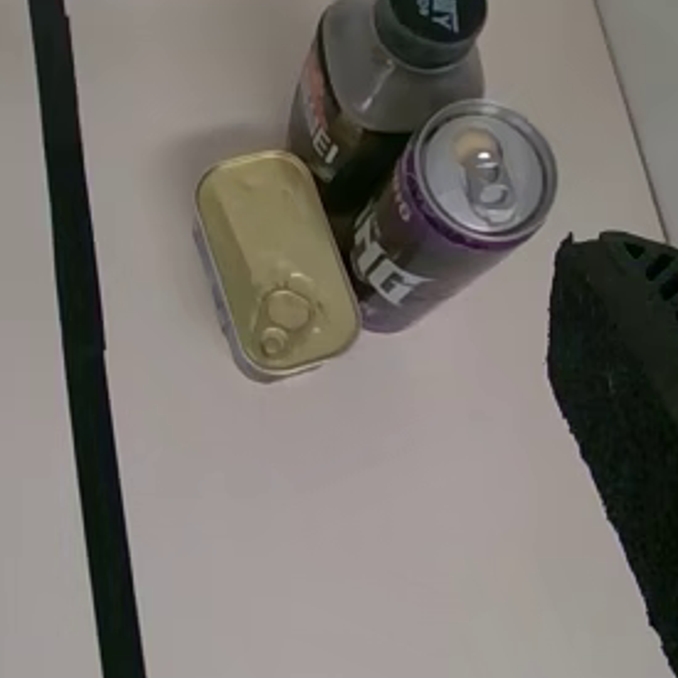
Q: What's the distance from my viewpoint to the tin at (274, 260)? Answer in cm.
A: 43.5 cm
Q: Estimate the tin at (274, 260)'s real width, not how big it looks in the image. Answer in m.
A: 0.058 m
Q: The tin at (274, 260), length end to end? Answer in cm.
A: 10.2 cm
